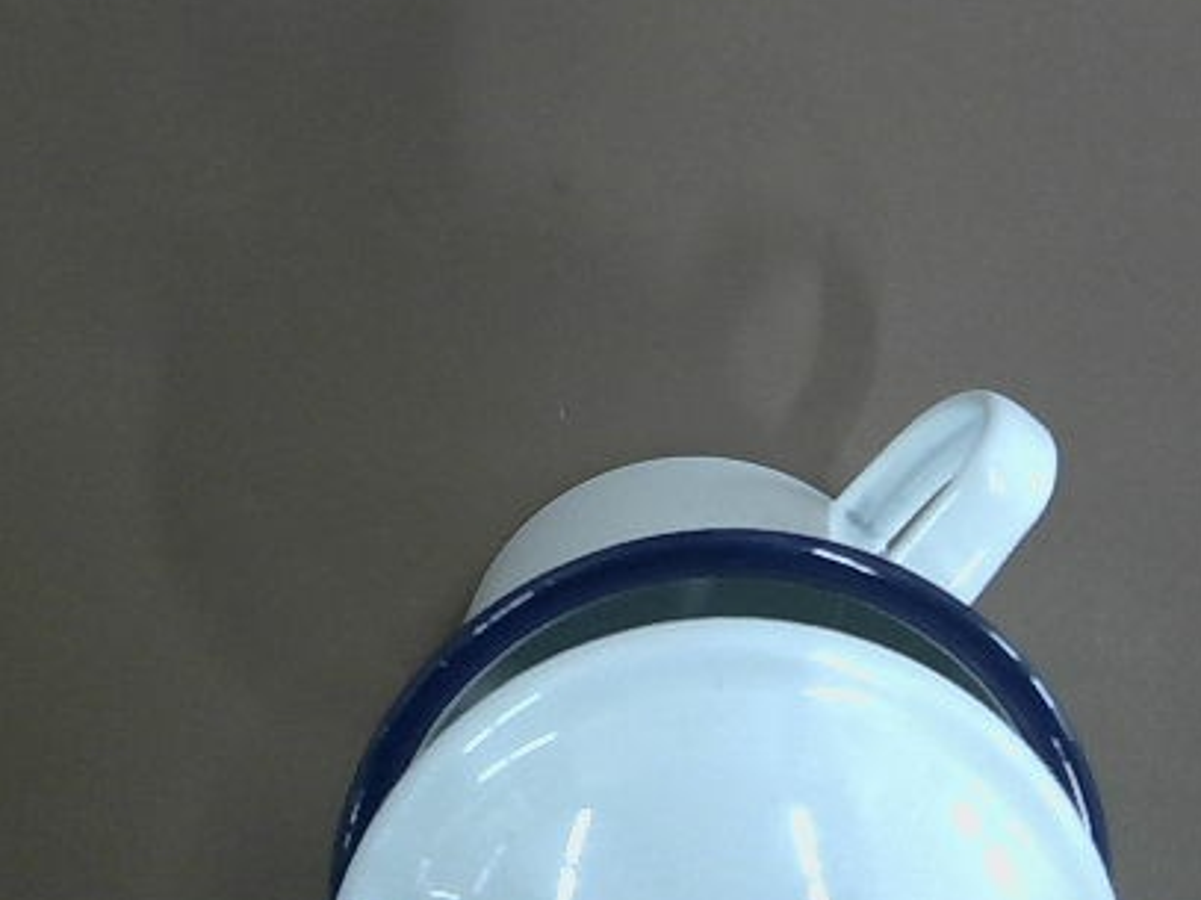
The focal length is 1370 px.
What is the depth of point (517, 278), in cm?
27.8
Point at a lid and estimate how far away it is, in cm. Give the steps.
Location: (727, 854)
Opposite edges: (355, 851), (1096, 851)
Size in pixels = 1096 − 355 = 741 px
Physical size ≈ 9.0 cm
Depth = focal length × physical size / size in pixels = 1370 × 9.0 / 741 = 16.6 cm
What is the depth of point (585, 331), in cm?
27.9
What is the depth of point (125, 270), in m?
0.28
